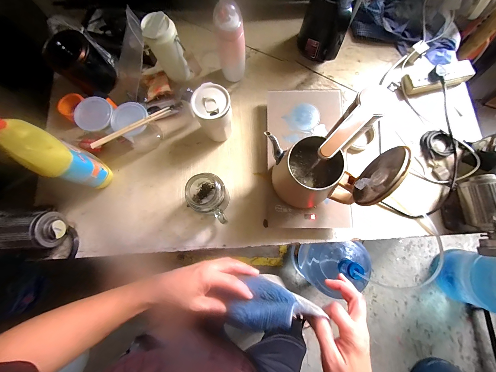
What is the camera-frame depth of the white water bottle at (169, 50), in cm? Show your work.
Edges: (153, 11), (177, 82)
Real size parallel to the image plane: about 19.4 cm
Size in pixels = sqrt((177 - 153)^2 + (82 - 11)^2) = 75 px
Focal length: about 210 px
Depth = focal length * real size / size in pixels = 210 * 19.4 / 75 = 54.3 cm
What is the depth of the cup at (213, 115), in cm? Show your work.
Edges: (213, 83), (213, 140)
Real size parallel to the image plane: about 14.4 cm
Size in pixels = 140 - 83 = 57 px
Depth = focal length * real size / size in pixels = 210 * 14.4 / 57 = 53.1 cm
